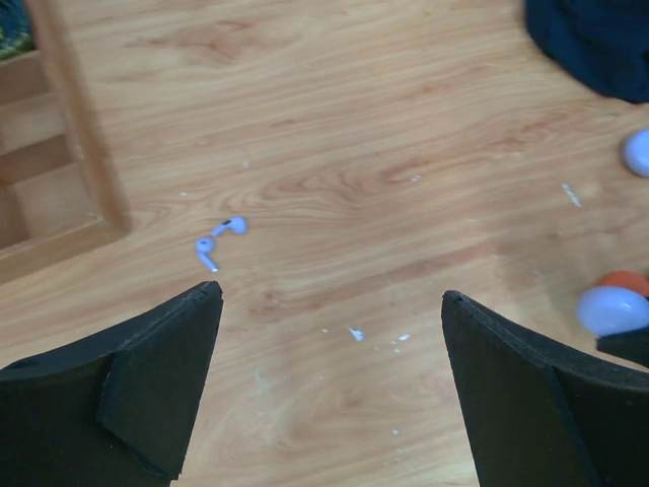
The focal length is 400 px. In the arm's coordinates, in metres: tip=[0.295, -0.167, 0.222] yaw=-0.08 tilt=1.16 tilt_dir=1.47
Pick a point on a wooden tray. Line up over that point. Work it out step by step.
Wooden tray: at (62, 208)
Spot straight below the gripper: (322, 334)
Gap right in the image ≈ -0.244 m
Gap up in the image ≈ 0.107 m
Image right, in the arm's axes = (cos(yaw), sin(yaw)) = (cos(-0.08), sin(-0.08)) = (0.997, -0.080)
Image up, in the arm's axes = (-sin(yaw), cos(yaw)) = (0.080, 0.997)
Move = gap right * image right + gap up * image up = -0.244 * (0.997, -0.080) + 0.107 * (0.080, 0.997) = (-0.235, 0.126) m
Target = tip + move = (0.295, -0.167) + (-0.235, 0.126) = (0.060, -0.041) m
Distance to move = sqrt((-0.235)^2 + 0.126^2) = 0.267 m
Lined up already (within 0.02 m)? 0.267 >= 0.02, so no
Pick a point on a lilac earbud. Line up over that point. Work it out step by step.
Lilac earbud: at (204, 246)
Spot straight below the gripper: (322, 334)
Gap right in the image ≈ -0.108 m
Gap up in the image ≈ 0.074 m
Image right, in the arm's axes = (cos(yaw), sin(yaw)) = (cos(-0.08), sin(-0.08)) = (0.997, -0.080)
Image up, in the arm's axes = (-sin(yaw), cos(yaw)) = (0.080, 0.997)
Move = gap right * image right + gap up * image up = -0.108 * (0.997, -0.080) + 0.074 * (0.080, 0.997) = (-0.102, 0.082) m
Target = tip + move = (0.295, -0.167) + (-0.102, 0.082) = (0.193, -0.085) m
Distance to move = sqrt((-0.102)^2 + 0.082^2) = 0.131 m
Lined up already (within 0.02 m)? 0.131 >= 0.02, so no
